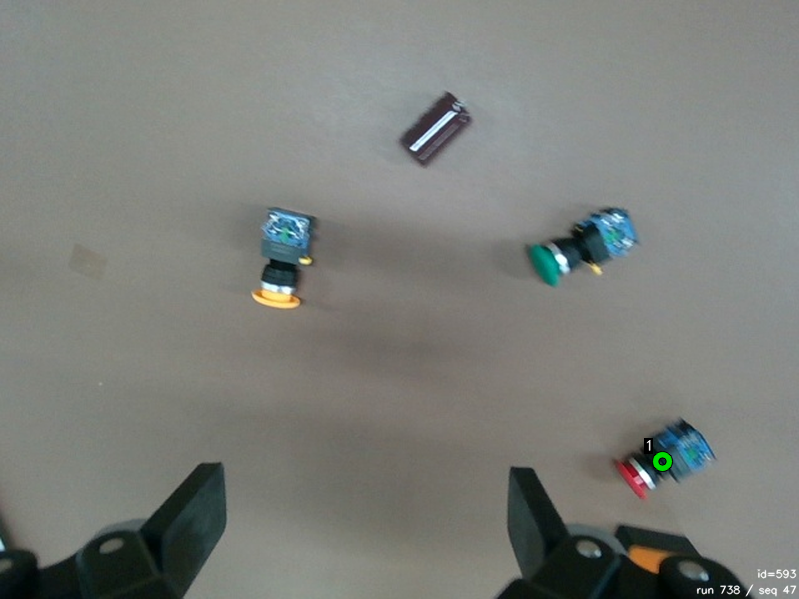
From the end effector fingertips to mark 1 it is 38.6 cm.
